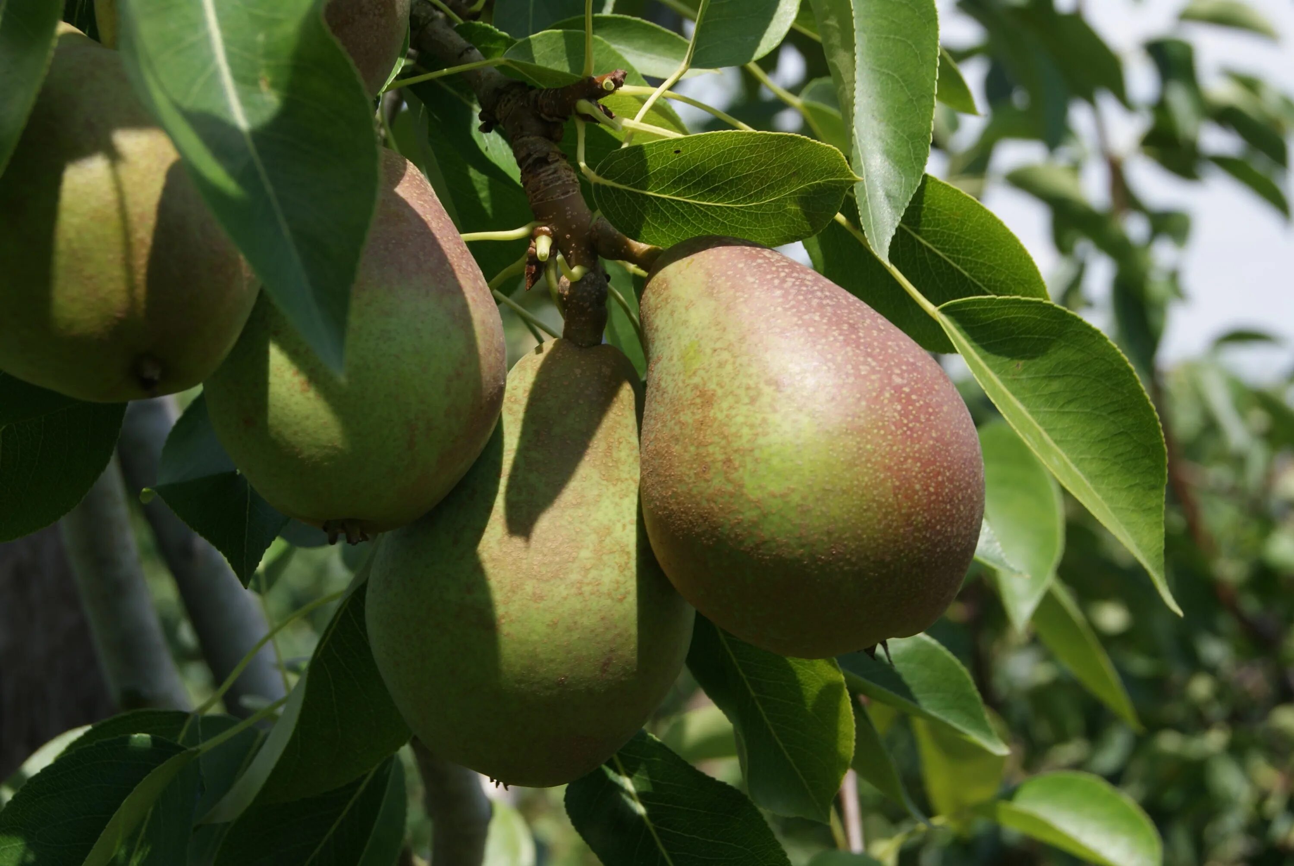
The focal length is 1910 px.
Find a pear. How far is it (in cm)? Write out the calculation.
Position in the image: (535, 584)
Edges: (496, 778), (581, 351)
Span in the image = √((581 - 496)² + (778 - 351)²) = 435 px
Actual span ≈ 9.3 cm
Depth = focal length × actual span / span in the image = 1910 × 9.3 / 435 = 40.8 cm
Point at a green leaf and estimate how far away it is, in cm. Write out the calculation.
Position in the image: (1072, 412)
Edges: (986, 298), (1180, 611)
Span in the image = √((1180 - 986)² + (611 - 298)²) = 368 px
Actual span ≈ 8.3 cm
Depth = focal length × actual span / span in the image = 1910 × 8.3 / 368 = 43.1 cm
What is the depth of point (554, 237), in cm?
43.5
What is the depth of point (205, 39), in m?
0.34
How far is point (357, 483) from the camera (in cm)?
38.1
